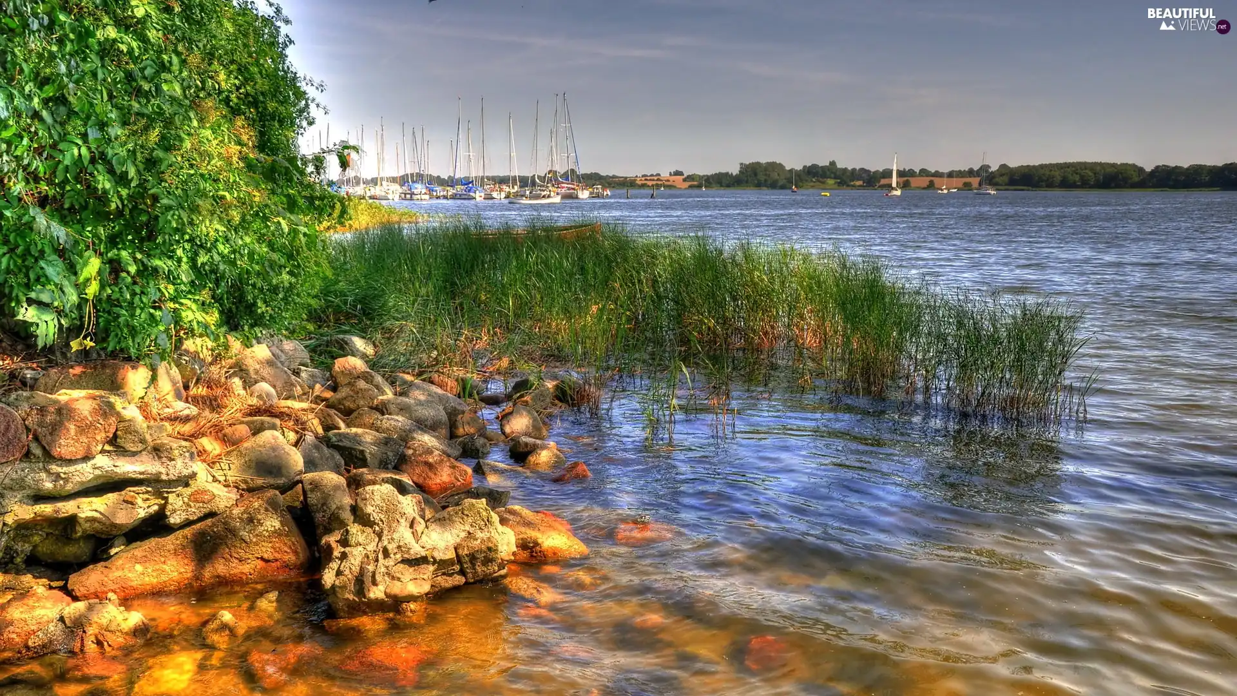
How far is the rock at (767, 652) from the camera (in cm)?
436.3
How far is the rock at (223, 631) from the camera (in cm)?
435.5
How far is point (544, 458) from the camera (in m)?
7.422
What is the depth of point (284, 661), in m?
4.152
